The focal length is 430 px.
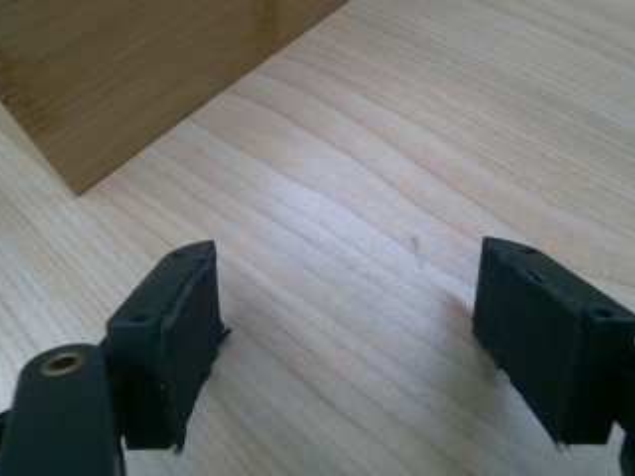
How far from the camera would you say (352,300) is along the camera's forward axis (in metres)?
0.11

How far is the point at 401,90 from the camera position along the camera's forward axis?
0.15 metres

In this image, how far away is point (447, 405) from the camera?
96 mm

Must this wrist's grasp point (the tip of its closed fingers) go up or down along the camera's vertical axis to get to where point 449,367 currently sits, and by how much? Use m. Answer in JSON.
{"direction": "down", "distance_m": 0.024}

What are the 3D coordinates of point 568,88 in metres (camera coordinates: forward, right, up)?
(0.149, 0.087, 0.052)

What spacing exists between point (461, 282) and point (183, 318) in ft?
0.24

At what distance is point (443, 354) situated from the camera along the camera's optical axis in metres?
0.10

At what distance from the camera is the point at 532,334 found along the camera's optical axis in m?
0.07

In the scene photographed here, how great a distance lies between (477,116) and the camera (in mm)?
143

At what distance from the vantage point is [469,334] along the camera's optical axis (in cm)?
10.5

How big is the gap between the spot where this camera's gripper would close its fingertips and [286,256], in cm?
1.6

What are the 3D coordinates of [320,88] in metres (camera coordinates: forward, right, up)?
(0.149, 0.001, 0.052)

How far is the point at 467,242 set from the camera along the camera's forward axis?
0.12 metres

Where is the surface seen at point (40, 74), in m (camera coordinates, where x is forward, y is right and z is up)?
(0.097, -0.063, 0.037)

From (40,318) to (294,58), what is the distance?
11.7 cm

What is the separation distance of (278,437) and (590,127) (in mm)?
133

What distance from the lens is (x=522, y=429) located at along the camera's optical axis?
9.4 cm

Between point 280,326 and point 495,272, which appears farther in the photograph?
point 280,326

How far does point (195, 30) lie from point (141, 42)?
0.060 ft

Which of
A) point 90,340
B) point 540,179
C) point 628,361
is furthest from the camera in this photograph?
point 540,179

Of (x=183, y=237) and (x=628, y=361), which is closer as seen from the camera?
(x=628, y=361)

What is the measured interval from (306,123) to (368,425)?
0.301 ft

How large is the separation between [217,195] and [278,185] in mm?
18

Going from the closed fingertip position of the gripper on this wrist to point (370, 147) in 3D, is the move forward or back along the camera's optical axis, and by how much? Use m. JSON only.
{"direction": "forward", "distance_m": 0.022}

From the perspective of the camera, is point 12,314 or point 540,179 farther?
point 540,179

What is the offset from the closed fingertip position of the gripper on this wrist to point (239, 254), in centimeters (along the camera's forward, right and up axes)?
(0.3, -2.8, 0.2)

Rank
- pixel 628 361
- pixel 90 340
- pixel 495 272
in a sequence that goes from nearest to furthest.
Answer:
pixel 628 361 < pixel 495 272 < pixel 90 340
